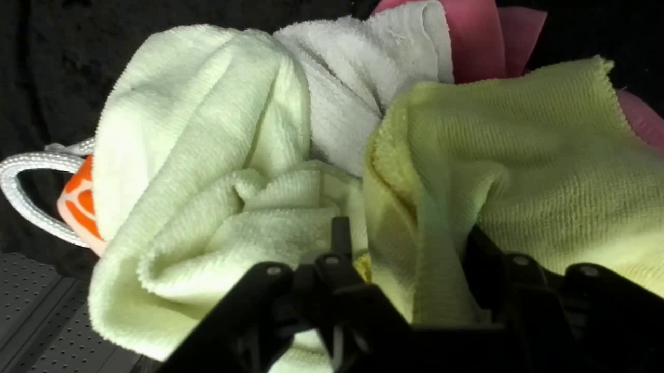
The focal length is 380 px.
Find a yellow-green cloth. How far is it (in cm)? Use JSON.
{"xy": [512, 154], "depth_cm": 15.3}
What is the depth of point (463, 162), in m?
0.152
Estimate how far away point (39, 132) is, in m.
0.315
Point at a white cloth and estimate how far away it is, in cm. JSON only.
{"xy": [365, 58], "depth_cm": 19.0}
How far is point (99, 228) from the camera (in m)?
0.239
